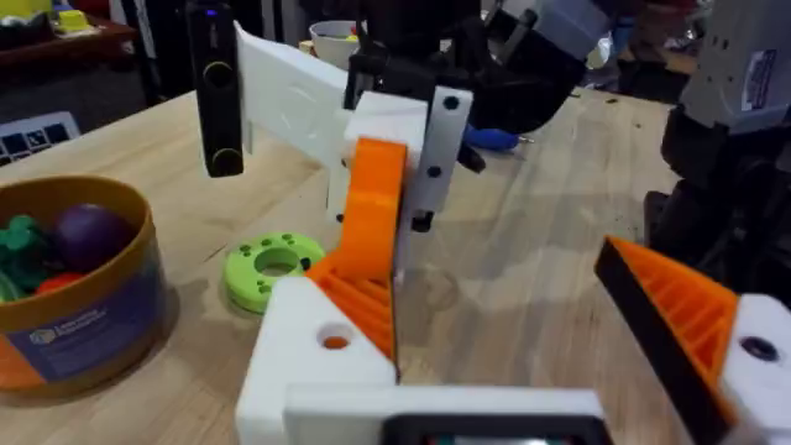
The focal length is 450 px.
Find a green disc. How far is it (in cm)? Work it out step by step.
Location: (281, 254)
Opposite edges: (230, 298), (298, 235)
Apparent span = √((298 - 230)² + (298 - 235)²) = 93 px
True span ≈ 8.3 cm
Depth = focal length · true span / apparent span = 450 · 8.3 / 93 = 40.2 cm
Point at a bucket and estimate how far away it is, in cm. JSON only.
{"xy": [80, 329], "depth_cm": 26.7}
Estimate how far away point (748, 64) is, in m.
0.321
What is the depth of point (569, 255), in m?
0.456
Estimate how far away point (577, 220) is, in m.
0.506
